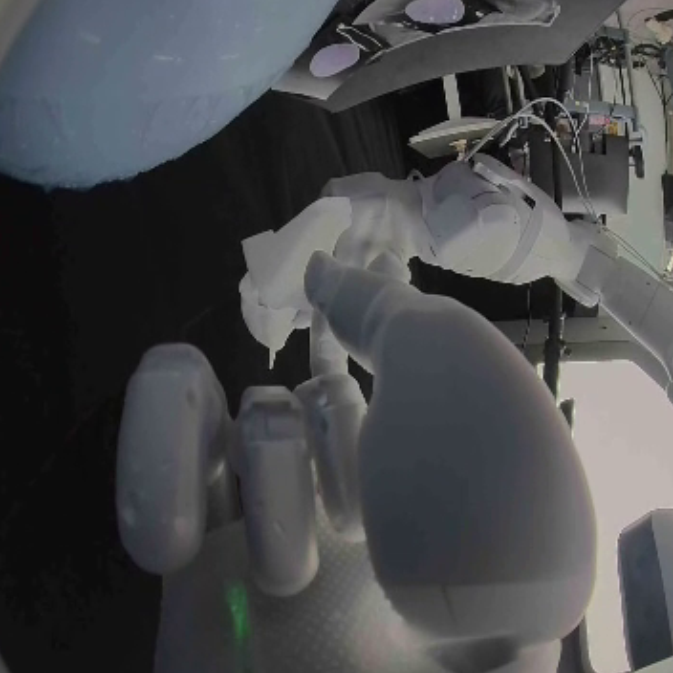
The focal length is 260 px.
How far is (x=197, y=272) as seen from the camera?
61.0 cm

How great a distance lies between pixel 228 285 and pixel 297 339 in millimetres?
374

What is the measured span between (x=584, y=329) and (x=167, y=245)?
3429mm

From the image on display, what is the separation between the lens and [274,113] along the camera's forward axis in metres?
0.851

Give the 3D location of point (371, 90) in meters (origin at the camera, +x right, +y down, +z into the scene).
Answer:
(0.066, -0.475, 0.515)

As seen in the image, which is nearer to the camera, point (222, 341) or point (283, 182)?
point (222, 341)

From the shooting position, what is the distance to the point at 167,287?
536 millimetres

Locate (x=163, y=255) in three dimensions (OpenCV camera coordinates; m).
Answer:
(-0.405, -0.155, 0.525)

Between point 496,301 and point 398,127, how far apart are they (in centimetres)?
195.0

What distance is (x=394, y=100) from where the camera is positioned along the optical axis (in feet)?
7.321

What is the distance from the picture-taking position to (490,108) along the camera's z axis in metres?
1.216

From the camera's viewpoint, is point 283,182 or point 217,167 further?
point 283,182

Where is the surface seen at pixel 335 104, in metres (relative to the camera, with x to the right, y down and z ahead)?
(-0.018, -0.468, 0.557)

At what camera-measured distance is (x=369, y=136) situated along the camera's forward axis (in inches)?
67.86

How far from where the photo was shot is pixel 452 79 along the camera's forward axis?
1167mm

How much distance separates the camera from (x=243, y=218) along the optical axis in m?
0.745

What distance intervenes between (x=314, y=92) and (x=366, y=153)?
1.411 metres

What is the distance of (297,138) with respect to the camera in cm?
98.9

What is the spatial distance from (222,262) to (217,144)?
28.4cm

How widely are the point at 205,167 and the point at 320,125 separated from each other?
76.7cm
